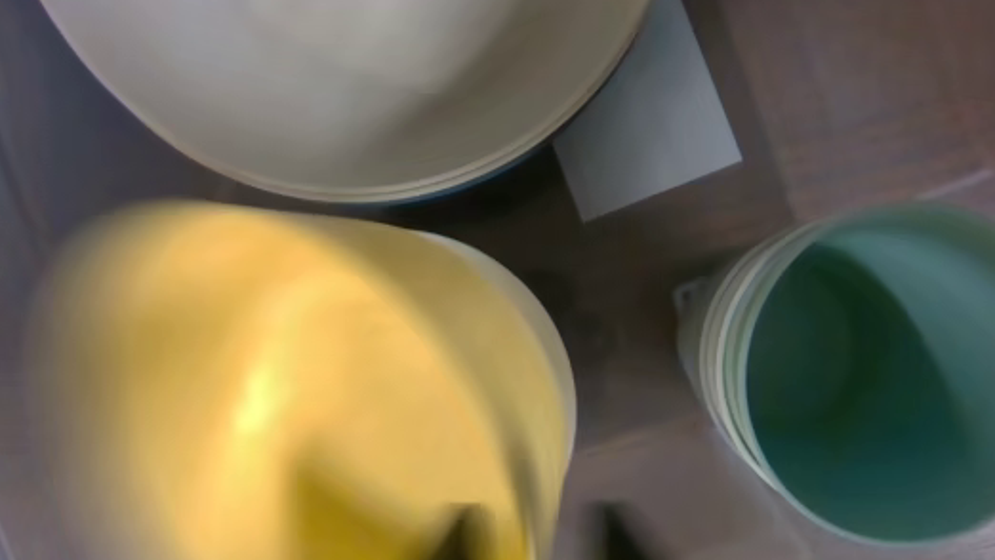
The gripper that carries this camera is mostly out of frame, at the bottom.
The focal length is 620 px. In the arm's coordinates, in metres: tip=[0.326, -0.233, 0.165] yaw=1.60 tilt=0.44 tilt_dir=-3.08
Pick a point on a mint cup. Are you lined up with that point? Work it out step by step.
Mint cup: pixel (908, 389)
Going straight down, the gripper lands at: (546, 389)
Error right in the picture ≈ 0.110 m
Error up in the picture ≈ 0.011 m
Picture right, in the arm's axes = (cos(yaw), sin(yaw)) = (cos(1.60), sin(1.60)) = (-0.029, 1.000)
Picture up, in the arm's axes = (-sin(yaw), cos(yaw)) = (-1.000, -0.029)
Move = error right * picture right + error up * picture up = 0.110 * (-0.029, 1.000) + 0.011 * (-1.000, -0.029) = (-0.014, 0.110) m
New position = tip + move = (0.326, -0.233) + (-0.014, 0.110) = (0.312, -0.123) m
Distance to move = sqrt((-0.014)^2 + 0.110^2) = 0.111 m
Lined up (within 0.02 m)? 0.111 >= 0.02, so no
